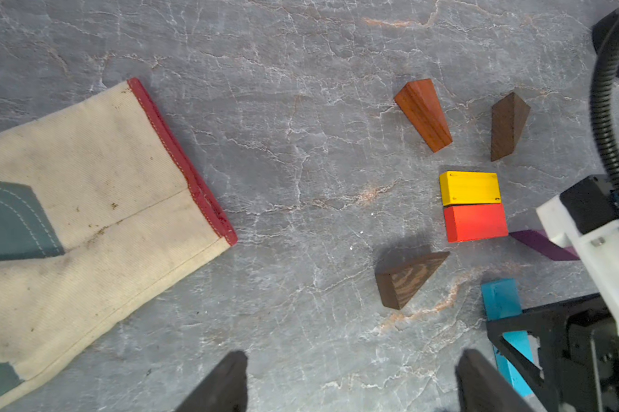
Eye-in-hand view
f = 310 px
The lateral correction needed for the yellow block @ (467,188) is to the right.
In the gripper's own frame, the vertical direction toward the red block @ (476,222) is down.
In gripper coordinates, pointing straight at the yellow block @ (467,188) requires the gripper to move down.
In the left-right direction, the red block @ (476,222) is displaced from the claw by 120 millimeters right.
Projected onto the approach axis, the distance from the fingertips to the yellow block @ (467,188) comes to 200 millimeters.
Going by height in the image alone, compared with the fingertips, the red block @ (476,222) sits higher.
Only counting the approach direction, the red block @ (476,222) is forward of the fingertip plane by 181 millimeters.
